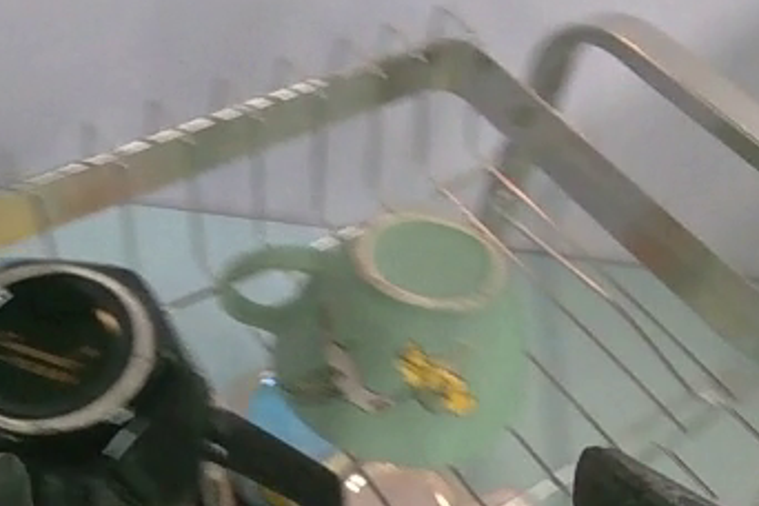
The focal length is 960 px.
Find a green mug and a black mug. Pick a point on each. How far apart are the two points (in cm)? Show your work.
Green mug: at (396, 331), depth ≈ 30.4 cm
Black mug: at (63, 387), depth ≈ 21.2 cm
Offset across the image ≈ 8.4 cm
Depth offset = 30.4 − 21.2 = 9.2 cm
Straight-line distance = √(offset across the image² + depth offset²) = √(8.4² + 9.2²) = 12.5 cm
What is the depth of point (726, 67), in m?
0.718
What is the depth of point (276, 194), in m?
0.852
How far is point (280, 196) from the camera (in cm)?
85.5
